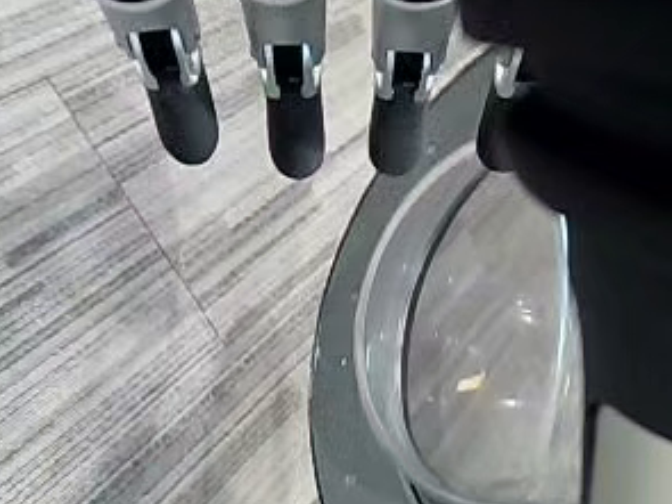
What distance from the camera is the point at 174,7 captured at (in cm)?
15.1

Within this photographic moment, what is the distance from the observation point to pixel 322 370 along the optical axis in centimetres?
58.0

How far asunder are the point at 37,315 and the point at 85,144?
0.543ft

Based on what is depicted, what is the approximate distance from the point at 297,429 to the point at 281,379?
0.061 meters

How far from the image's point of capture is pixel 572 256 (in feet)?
0.248

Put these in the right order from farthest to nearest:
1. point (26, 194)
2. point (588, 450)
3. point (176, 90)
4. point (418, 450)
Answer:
point (26, 194)
point (418, 450)
point (176, 90)
point (588, 450)

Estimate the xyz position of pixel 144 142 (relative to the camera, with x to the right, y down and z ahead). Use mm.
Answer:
(-188, -106, 728)

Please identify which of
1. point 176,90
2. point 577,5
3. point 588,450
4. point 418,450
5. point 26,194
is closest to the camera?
point 577,5

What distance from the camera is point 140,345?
691 millimetres

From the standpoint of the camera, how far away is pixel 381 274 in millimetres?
515

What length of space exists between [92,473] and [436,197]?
1.315 feet

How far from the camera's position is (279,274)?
31.91 inches

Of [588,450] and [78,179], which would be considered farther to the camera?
[78,179]

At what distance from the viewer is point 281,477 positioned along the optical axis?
2.523 feet

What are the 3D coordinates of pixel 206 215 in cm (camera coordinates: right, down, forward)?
(-13.6, -3.7, 76.2)

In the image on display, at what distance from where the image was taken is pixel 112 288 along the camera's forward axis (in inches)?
26.88

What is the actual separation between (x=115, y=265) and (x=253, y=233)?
164mm

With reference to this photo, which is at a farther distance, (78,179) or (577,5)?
(78,179)

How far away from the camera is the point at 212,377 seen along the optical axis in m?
0.736

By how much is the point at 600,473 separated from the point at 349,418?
46.5cm

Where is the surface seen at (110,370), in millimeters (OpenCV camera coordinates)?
(-210, 112, 668)

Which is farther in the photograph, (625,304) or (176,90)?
(176,90)
